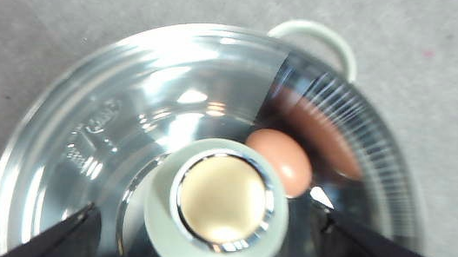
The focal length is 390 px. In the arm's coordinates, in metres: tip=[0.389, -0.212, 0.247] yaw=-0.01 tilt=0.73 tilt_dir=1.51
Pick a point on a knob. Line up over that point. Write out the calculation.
Knob: pixel (221, 207)
Going straight down, the gripper lands at: (201, 231)
Offset right in the image: about 0.008 m
Offset up in the image: about 0.010 m
Image right, in the arm's axes = (cos(yaw), sin(yaw)) = (cos(-0.01), sin(-0.01)) = (1.000, -0.010)
Image up, in the arm's axes = (-sin(yaw), cos(yaw)) = (0.010, 1.000)
Move = offset right * image right + offset up * image up = 0.008 * (1.000, -0.010) + 0.010 * (0.010, 1.000) = (0.008, 0.010) m
New position = tip + move = (0.389, -0.212) + (0.008, 0.010) = (0.397, -0.202) m
Distance to move = sqrt(0.008^2 + 0.010^2) = 0.013 m
Lined up before moving (within 0.02 m)? 0.013 < 0.02, so yes
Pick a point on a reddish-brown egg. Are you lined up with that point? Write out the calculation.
Reddish-brown egg: pixel (282, 159)
Going straight down, the gripper lands at: (201, 231)
Offset right in the image: about 0.062 m
Offset up in the image: about 0.066 m
Image right, in the arm's axes = (cos(yaw), sin(yaw)) = (cos(-0.01), sin(-0.01)) = (1.000, -0.010)
Image up, in the arm's axes = (-sin(yaw), cos(yaw)) = (0.010, 1.000)
Move = offset right * image right + offset up * image up = 0.062 * (1.000, -0.010) + 0.066 * (0.010, 1.000) = (0.063, 0.065) m
New position = tip + move = (0.389, -0.212) + (0.063, 0.065) = (0.452, -0.147) m
Distance to move = sqrt(0.063^2 + 0.065^2) = 0.091 m
Lined up (within 0.02 m)? 0.091 >= 0.02, so no
